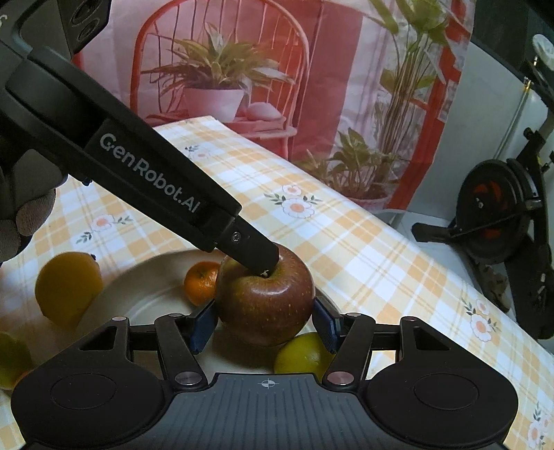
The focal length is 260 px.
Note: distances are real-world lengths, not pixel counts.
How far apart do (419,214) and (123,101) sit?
140.5 centimetres

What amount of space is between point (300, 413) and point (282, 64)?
0.625m

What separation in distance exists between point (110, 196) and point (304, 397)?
32.6 cm

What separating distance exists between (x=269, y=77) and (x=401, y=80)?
0.364 m

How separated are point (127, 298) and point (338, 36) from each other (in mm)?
648

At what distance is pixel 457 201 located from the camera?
1040 millimetres

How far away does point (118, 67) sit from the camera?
414 millimetres

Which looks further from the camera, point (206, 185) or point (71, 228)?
point (71, 228)

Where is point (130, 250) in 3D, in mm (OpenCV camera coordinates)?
(-132, 8, 229)

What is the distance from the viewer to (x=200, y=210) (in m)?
0.072

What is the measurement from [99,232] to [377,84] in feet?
2.273

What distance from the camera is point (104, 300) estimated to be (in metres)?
0.161

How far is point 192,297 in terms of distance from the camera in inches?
7.17

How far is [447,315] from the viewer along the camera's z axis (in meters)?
0.212

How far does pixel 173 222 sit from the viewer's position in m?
0.068

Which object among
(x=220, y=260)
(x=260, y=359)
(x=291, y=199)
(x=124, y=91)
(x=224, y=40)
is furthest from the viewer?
(x=124, y=91)

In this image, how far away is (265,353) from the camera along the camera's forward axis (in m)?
0.171

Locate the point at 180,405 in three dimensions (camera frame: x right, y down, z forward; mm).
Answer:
(-19, 37, 48)

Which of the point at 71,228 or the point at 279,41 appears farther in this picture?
the point at 279,41

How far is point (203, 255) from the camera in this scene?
20.4 centimetres

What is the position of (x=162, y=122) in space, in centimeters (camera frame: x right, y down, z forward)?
(-24.9, -29.2, 54.5)

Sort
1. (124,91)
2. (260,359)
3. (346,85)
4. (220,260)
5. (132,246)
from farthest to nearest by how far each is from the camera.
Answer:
1. (346,85)
2. (124,91)
3. (132,246)
4. (220,260)
5. (260,359)

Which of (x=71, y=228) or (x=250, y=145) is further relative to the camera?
(x=250, y=145)
